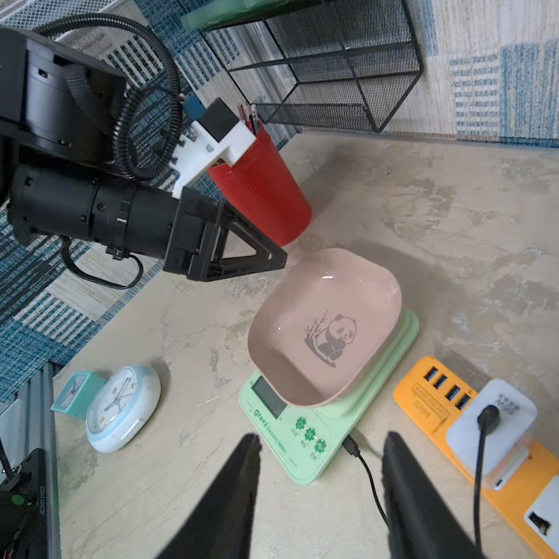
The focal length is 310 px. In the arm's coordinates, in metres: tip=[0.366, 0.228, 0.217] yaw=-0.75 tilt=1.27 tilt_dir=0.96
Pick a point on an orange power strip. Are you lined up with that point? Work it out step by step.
Orange power strip: pixel (433, 406)
Going straight down, the gripper lands at: (437, 546)
Gap right in the image ~ 0.023 m
Gap up in the image ~ 0.078 m
Image right, in the arm's axes = (cos(yaw), sin(yaw)) = (cos(-0.75), sin(-0.75)) = (0.732, -0.682)
Image up, in the arm's axes = (-sin(yaw), cos(yaw)) = (0.682, 0.732)
Move = gap right * image right + gap up * image up = 0.023 * (0.732, -0.682) + 0.078 * (0.682, 0.732) = (0.070, 0.041) m
Goal = tip + move = (0.366, 0.228) + (0.070, 0.041) = (0.436, 0.269) m
Distance to move = sqrt(0.070**2 + 0.041**2) = 0.081 m
Lined up (within 0.02 m)? 0.081 >= 0.02, so no
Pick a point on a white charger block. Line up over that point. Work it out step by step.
White charger block: pixel (508, 441)
Going straight down, the gripper lands at: (437, 546)
Gap right in the image ~ 0.061 m
Gap up in the image ~ 0.032 m
Image right, in the arm's axes = (cos(yaw), sin(yaw)) = (cos(-0.75), sin(-0.75)) = (0.732, -0.682)
Image up, in the arm's axes = (-sin(yaw), cos(yaw)) = (0.682, 0.732)
Move = gap right * image right + gap up * image up = 0.061 * (0.732, -0.682) + 0.032 * (0.682, 0.732) = (0.066, -0.018) m
Goal = tip + move = (0.366, 0.228) + (0.066, -0.018) = (0.432, 0.210) m
Distance to move = sqrt(0.066**2 + (-0.018)**2) = 0.068 m
Lined up before the move (within 0.02 m)? 0.068 >= 0.02, so no
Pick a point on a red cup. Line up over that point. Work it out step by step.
Red cup: pixel (259, 187)
Going straight down, the gripper lands at: (437, 546)
Gap right in the image ~ -0.140 m
Gap up in the image ~ 0.373 m
Image right, in the arm's axes = (cos(yaw), sin(yaw)) = (cos(-0.75), sin(-0.75)) = (0.732, -0.682)
Image up, in the arm's axes = (-sin(yaw), cos(yaw)) = (0.682, 0.732)
Move = gap right * image right + gap up * image up = -0.140 * (0.732, -0.682) + 0.373 * (0.682, 0.732) = (0.152, 0.369) m
Goal = tip + move = (0.366, 0.228) + (0.152, 0.369) = (0.518, 0.597) m
Distance to move = sqrt(0.152**2 + 0.369**2) = 0.399 m
Lined up before the move (within 0.02 m)? 0.399 >= 0.02, so no
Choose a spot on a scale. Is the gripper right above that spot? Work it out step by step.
Scale: pixel (303, 433)
Going straight down, the gripper lands at: (437, 546)
Gap right in the image ~ -0.103 m
Gap up in the image ~ 0.081 m
Image right, in the arm's axes = (cos(yaw), sin(yaw)) = (cos(-0.75), sin(-0.75)) = (0.732, -0.682)
Image up, in the arm's axes = (-sin(yaw), cos(yaw)) = (0.682, 0.732)
Move = gap right * image right + gap up * image up = -0.103 * (0.732, -0.682) + 0.081 * (0.682, 0.732) = (-0.020, 0.130) m
Goal = tip + move = (0.366, 0.228) + (-0.020, 0.130) = (0.346, 0.358) m
Distance to move = sqrt((-0.020)**2 + 0.130**2) = 0.132 m
Lined up (within 0.02 m)? 0.132 >= 0.02, so no
